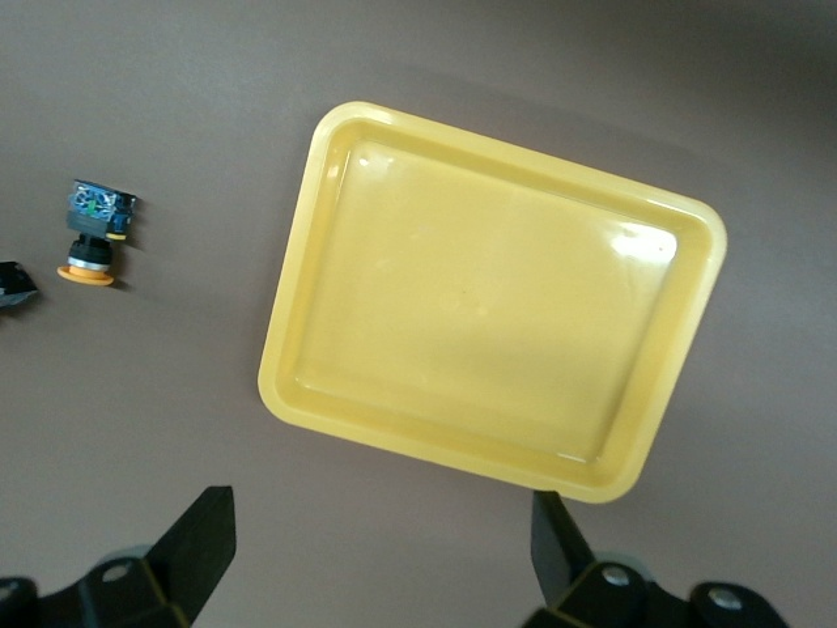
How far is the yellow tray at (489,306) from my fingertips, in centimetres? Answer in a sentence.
Measured from the fingertips, the yellow tray at (489,306) is 28.7 centimetres away.
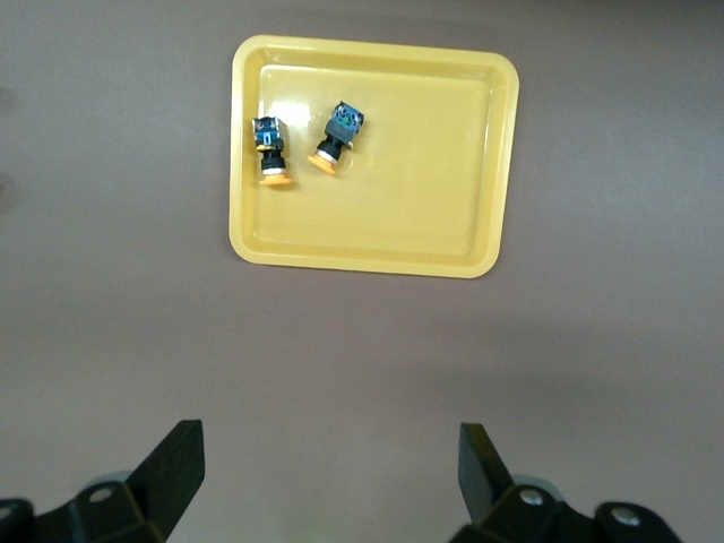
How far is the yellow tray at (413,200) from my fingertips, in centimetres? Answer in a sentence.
Measured from the fingertips, the yellow tray at (413,200) is 42.9 centimetres away.
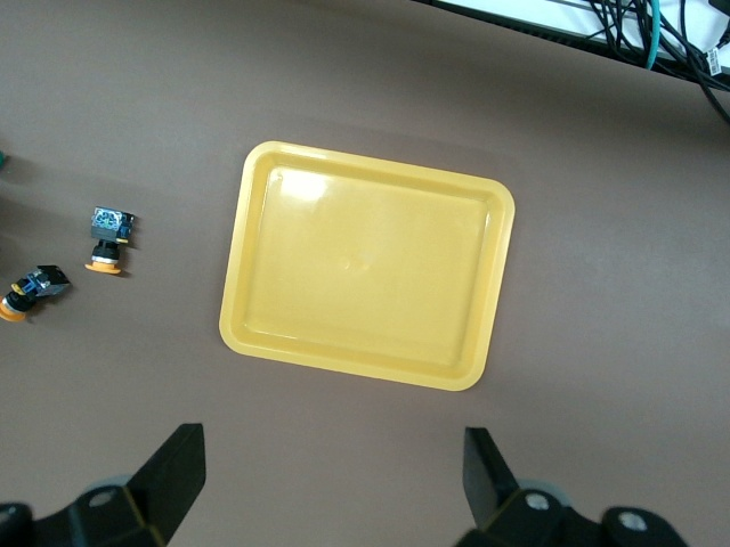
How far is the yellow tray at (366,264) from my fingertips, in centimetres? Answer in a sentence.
Measured from the fingertips, the yellow tray at (366,264) is 41.1 centimetres away.
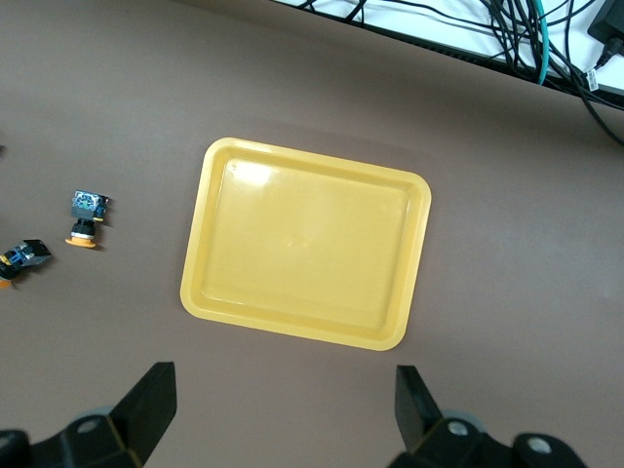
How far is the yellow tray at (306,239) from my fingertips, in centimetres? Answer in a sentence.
Measured from the fingertips, the yellow tray at (306,239) is 41.4 centimetres away.
